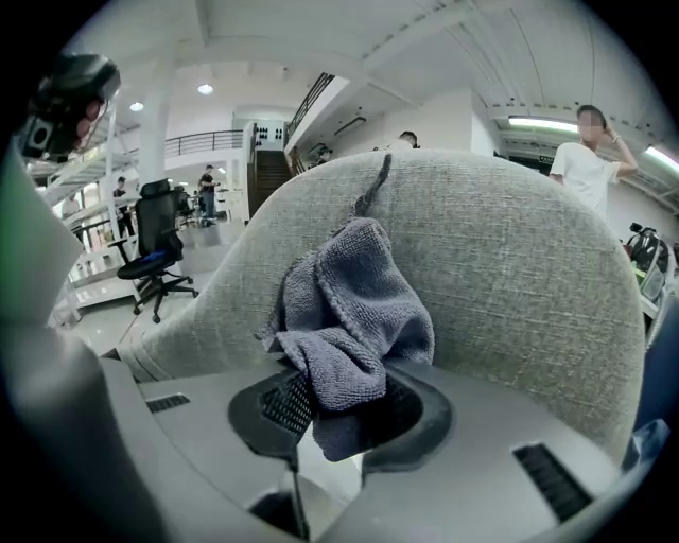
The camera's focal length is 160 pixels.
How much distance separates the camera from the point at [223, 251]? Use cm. 177.4 cm
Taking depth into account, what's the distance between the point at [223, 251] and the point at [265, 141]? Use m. 8.303 m
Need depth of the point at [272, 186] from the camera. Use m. 4.198 m
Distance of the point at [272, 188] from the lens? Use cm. 413.9 cm
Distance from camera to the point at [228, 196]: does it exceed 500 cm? no
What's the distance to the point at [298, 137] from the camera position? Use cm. 379.3 cm
